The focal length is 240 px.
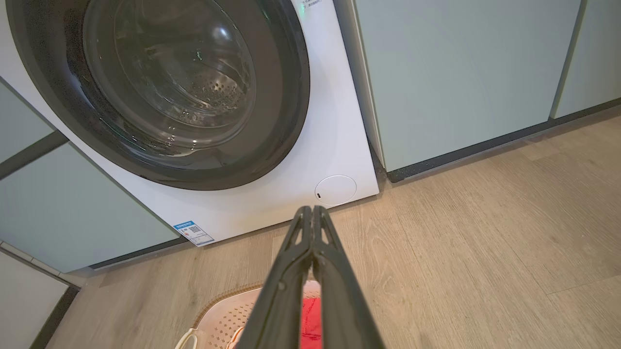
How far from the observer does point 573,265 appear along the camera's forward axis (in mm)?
414

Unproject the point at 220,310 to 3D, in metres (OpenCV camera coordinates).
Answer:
(-0.175, 0.274, 0.465)

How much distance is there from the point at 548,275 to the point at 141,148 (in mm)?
852

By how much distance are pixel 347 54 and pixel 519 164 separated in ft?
1.81

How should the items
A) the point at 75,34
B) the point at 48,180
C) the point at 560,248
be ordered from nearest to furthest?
the point at 75,34 → the point at 560,248 → the point at 48,180

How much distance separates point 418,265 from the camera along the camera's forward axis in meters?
0.52

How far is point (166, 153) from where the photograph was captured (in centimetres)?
53.5

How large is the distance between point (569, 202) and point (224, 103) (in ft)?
2.55

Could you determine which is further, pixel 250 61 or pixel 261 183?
pixel 261 183

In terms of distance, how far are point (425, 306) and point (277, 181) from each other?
419 millimetres

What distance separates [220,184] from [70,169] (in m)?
0.38

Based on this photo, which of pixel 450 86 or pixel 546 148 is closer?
pixel 450 86

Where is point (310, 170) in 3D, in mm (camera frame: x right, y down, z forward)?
(4, -4, 599)

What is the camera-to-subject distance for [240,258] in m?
0.71

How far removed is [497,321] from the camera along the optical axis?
40.2cm

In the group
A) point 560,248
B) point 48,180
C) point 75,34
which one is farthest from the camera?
point 48,180

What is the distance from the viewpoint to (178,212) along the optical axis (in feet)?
2.18

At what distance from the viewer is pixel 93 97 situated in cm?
44.9

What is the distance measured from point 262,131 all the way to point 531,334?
23.56 inches

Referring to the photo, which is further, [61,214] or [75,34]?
[61,214]

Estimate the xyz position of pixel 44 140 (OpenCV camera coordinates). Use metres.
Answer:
(-0.591, -0.069, 0.509)

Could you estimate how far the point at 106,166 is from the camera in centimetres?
55.3

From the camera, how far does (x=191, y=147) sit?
1.769 feet
